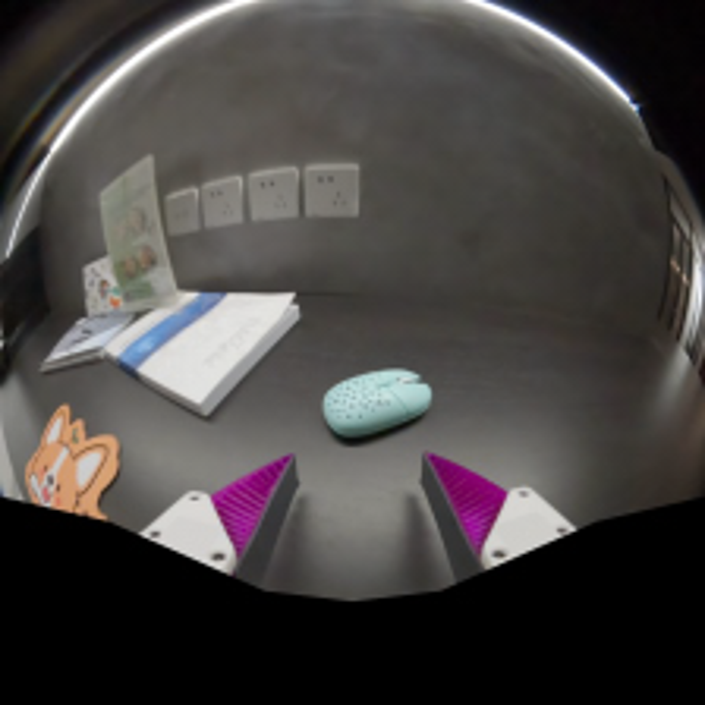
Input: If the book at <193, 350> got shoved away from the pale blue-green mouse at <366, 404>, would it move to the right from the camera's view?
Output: No
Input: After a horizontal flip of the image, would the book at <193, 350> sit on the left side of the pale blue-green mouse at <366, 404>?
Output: No
